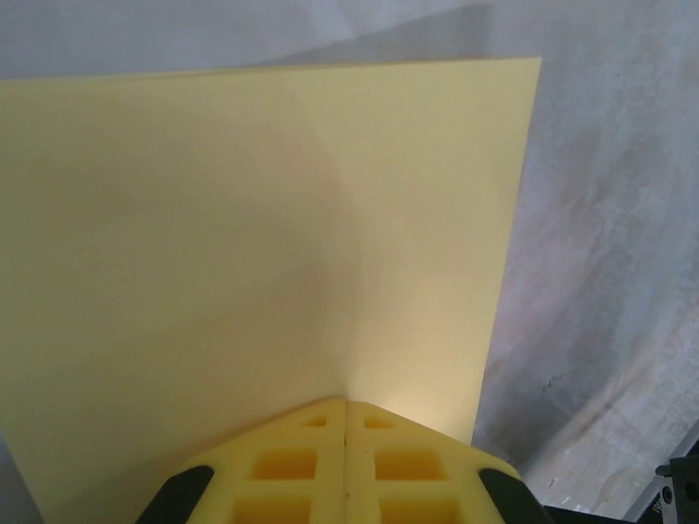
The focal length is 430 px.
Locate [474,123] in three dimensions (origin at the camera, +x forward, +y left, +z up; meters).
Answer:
(0.087, -0.027, 0.029)

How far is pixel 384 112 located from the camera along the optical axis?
0.074 meters

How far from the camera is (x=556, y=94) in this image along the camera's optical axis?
10.5cm

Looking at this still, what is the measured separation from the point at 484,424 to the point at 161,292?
0.112 m

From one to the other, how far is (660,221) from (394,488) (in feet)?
0.577

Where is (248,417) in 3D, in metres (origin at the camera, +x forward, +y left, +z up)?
(0.080, 0.018, -0.028)

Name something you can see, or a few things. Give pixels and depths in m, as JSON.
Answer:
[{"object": "sheet", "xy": [273, 218], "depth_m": 0.069}]

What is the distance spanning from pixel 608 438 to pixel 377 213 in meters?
0.226

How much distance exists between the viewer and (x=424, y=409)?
112 millimetres

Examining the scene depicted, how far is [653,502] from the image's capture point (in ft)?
1.140

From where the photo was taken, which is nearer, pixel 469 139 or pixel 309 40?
pixel 309 40

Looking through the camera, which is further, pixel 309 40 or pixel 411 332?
pixel 411 332

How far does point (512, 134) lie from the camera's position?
0.312 feet

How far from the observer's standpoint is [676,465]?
14.2 cm

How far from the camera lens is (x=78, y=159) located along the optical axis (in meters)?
0.051

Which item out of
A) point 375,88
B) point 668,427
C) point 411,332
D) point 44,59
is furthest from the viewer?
point 668,427

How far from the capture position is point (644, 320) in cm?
20.4

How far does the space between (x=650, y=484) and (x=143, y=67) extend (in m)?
0.442
